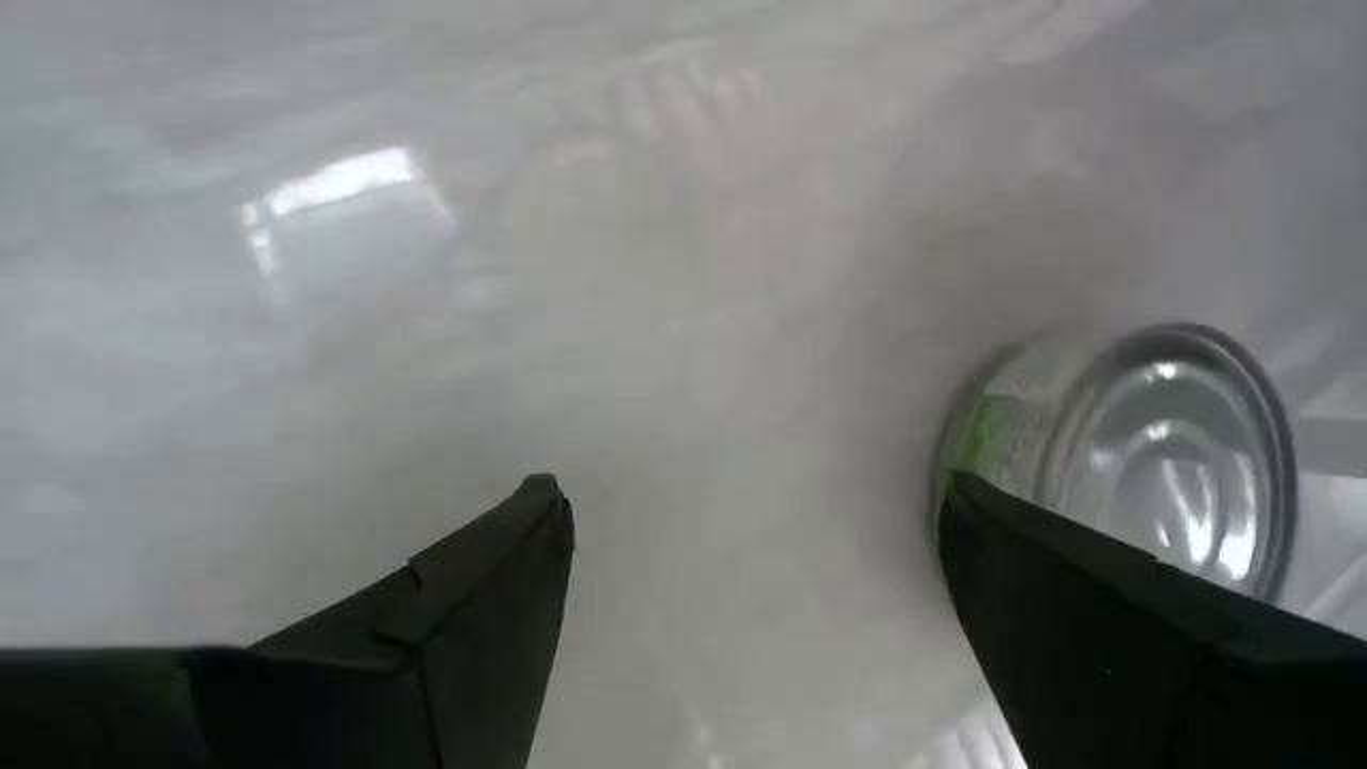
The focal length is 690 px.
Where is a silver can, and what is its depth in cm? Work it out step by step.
Pixel: (1122, 426)
Opposite edges: (965, 391), (1295, 480)
Size in the image = √((1295 − 965)² + (480 − 391)²) = 342 px
Actual size ≈ 7.9 cm
Distance from the camera = focal length × actual size ÷ size in the image = 690 × 7.9 ÷ 342 = 15.9 cm
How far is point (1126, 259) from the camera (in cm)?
18.7
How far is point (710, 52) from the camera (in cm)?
14.0
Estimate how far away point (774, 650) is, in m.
0.151
